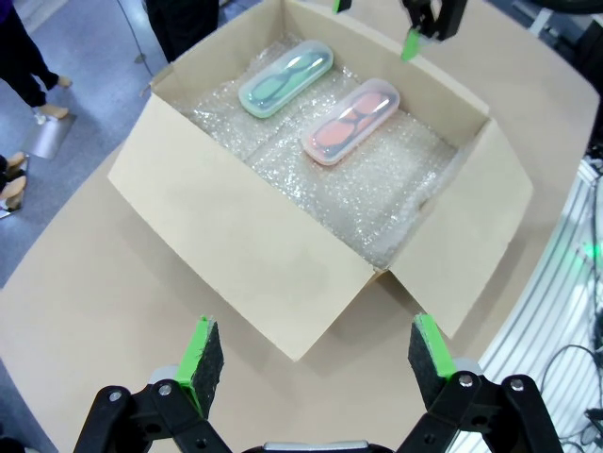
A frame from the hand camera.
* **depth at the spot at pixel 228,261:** 35.1 centimetres
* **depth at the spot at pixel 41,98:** 138.8 centimetres
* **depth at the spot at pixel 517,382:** 8.8 centimetres
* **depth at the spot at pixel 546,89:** 51.7 centimetres
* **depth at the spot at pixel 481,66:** 52.1 centimetres
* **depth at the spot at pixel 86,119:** 155.8 centimetres
